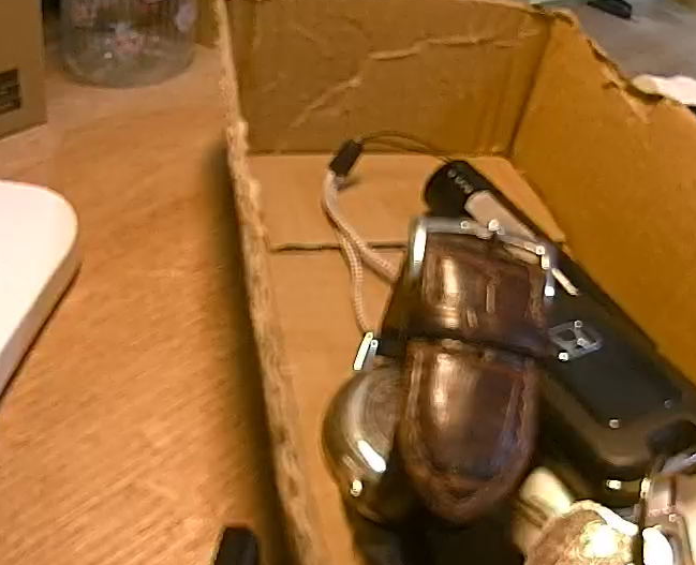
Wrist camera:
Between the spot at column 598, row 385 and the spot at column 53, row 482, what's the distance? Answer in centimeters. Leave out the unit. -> 11.9
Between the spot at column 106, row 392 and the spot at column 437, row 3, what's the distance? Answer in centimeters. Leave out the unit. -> 16.5
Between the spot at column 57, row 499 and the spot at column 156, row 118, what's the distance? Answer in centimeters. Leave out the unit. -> 17.3
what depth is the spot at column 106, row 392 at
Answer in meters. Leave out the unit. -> 0.153
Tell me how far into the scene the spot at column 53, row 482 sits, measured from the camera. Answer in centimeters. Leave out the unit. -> 13.1
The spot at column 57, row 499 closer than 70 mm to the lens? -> No.
